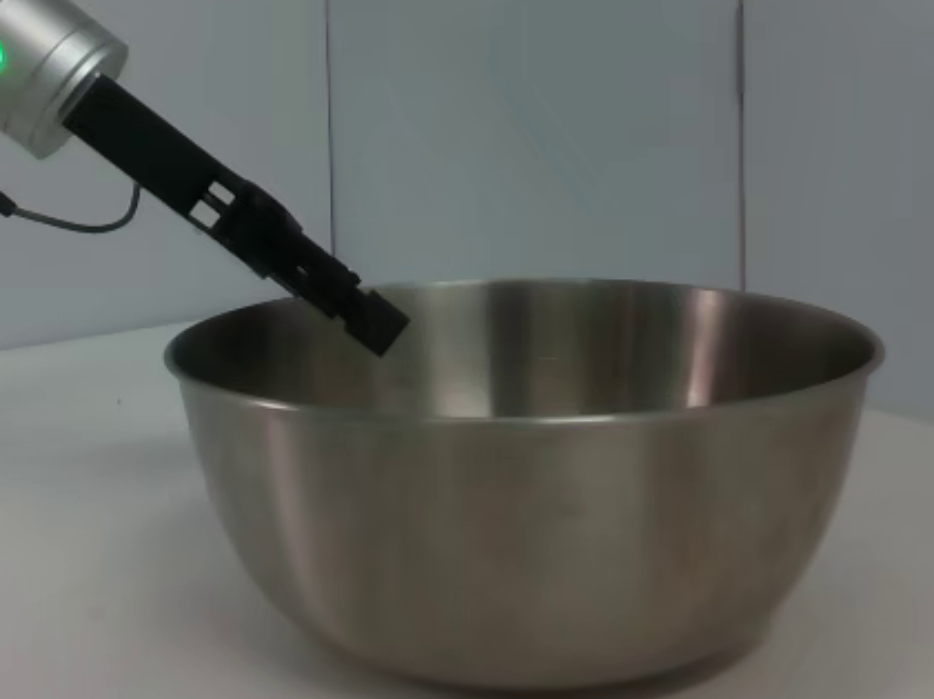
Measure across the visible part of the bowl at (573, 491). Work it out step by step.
True span ≈ 17.5 cm
Edges: (207, 484), (841, 484)
Span in pixels = 841 − 207 = 634 px
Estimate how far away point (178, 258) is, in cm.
95.0
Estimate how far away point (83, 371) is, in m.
0.814
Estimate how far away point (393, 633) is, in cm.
35.7
